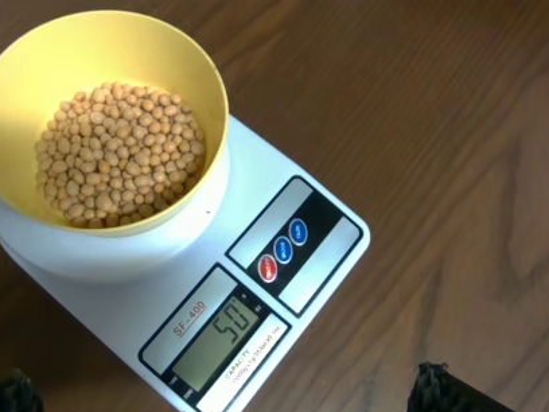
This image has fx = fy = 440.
The horizontal and vertical correction to target the pale yellow bowl at (x=105, y=133) is 6.6 cm left and 2.1 cm up.
The off-center distance of the white scale at (x=312, y=243) from the gripper centerline is 5.0 cm right.
Looking down the gripper's axis, the fingertips are behind the white scale at (x=312, y=243) by 16.1 cm.
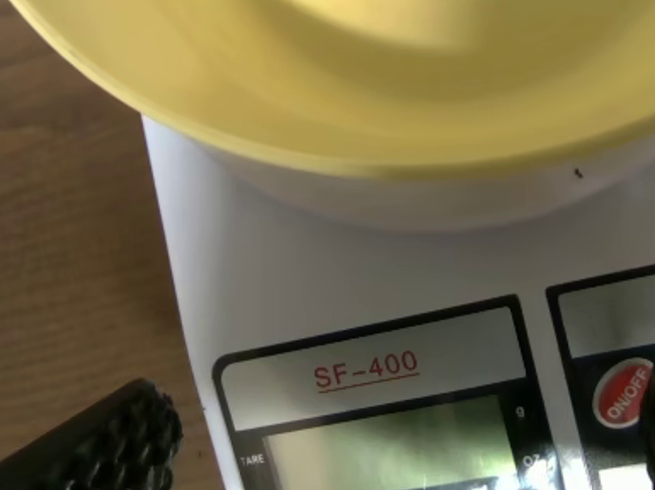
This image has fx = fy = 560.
The horizontal and vertical correction to target the bowl at (x=434, y=39) is 0.6 cm right and 5.6 cm up.
The off-center distance of the scale at (x=368, y=286) from the gripper centerline is 0.7 cm left.
Looking down the gripper's axis, the fingertips are behind the scale at (x=368, y=286) by 2.4 cm.
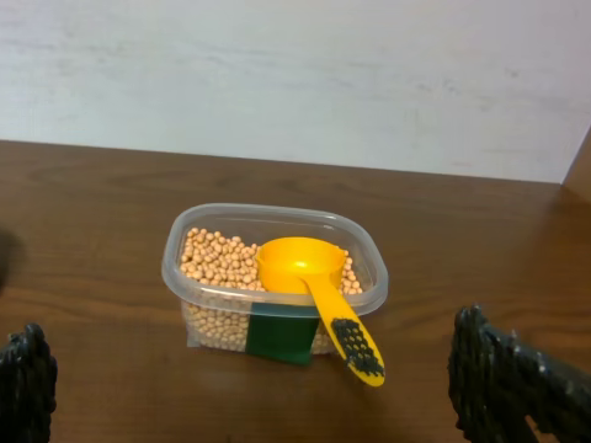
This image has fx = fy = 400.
The off-center distance of the dark green label at (x=281, y=339) from the gripper centerline is 2.7 cm right.
Looking down the gripper's axis, the fingertips are behind the dark green label at (x=281, y=339) by 14.7 cm.
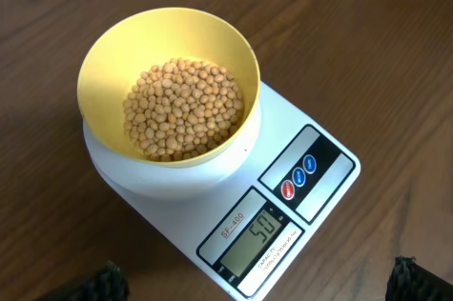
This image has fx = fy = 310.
The off-center distance of the pale yellow bowl at (x=110, y=62) from the gripper centerline is 10.8 cm left.
Looking down the gripper's axis, the fingertips are behind the white scale at (x=291, y=119) by 18.9 cm.
